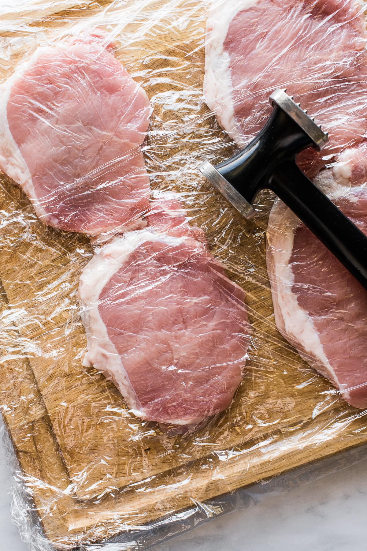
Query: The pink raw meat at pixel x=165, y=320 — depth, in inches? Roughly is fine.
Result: 12 inches
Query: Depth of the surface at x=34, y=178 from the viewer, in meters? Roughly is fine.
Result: 0.31 meters
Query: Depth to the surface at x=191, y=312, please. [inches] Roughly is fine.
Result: 12 inches
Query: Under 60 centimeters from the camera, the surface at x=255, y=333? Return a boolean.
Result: true
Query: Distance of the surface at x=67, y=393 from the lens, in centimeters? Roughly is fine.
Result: 32 centimeters
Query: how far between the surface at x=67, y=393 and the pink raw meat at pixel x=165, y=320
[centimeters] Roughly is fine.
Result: 8 centimeters
